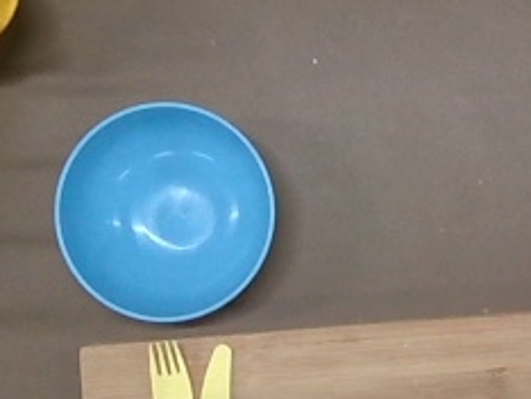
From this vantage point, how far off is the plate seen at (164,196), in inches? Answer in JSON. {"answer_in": 22.9}
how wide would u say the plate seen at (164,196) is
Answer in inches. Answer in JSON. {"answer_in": 5.4}
